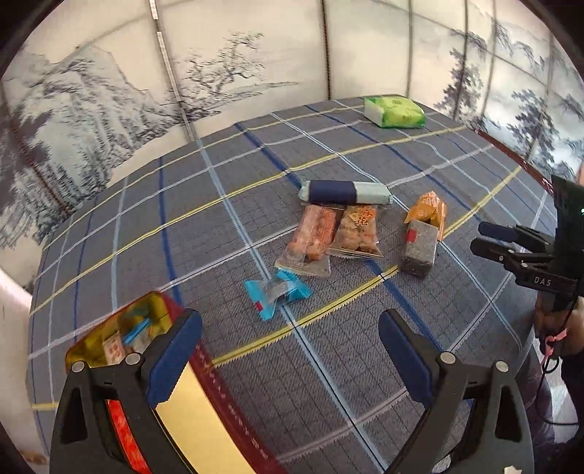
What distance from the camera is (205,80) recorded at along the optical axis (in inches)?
18.82

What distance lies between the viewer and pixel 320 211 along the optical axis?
26.3 centimetres

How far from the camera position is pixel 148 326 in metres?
0.193

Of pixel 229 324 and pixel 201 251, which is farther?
pixel 201 251

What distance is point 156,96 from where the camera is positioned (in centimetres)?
43.7

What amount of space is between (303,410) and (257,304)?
105 millimetres

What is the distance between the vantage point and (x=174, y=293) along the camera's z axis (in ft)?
0.772

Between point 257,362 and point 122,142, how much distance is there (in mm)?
674

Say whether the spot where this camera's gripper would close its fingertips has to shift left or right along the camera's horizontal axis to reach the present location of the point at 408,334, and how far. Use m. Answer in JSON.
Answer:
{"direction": "right", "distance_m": 0.050}

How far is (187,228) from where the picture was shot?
29.5 cm

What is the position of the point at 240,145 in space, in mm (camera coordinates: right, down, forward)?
(-106, -217, 430)

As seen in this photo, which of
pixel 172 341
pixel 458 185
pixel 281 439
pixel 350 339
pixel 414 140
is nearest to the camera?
pixel 172 341

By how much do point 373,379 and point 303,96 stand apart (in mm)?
795

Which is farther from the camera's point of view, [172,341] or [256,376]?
[256,376]

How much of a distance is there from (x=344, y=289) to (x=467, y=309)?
5.79 inches

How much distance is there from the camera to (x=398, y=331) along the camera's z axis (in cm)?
8.5

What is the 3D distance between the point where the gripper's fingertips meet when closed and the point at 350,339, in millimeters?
95

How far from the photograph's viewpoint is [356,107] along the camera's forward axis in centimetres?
52.9

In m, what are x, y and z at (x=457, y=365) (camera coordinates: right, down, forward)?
(0.061, 0.043, 0.057)

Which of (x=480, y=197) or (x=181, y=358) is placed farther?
(x=480, y=197)

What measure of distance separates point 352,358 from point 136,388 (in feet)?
0.576

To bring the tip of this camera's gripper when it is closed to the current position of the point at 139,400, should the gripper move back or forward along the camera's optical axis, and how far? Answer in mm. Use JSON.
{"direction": "back", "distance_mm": 86}

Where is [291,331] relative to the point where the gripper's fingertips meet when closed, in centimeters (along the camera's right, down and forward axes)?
(0.1, 4.4, 7.0)

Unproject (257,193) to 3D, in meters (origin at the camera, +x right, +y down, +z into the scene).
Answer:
(-0.048, -0.080, 0.323)

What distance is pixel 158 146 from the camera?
543 millimetres

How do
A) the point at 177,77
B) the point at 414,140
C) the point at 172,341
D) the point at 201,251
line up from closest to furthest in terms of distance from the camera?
the point at 172,341, the point at 201,251, the point at 414,140, the point at 177,77

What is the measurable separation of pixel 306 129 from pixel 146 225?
0.377 meters
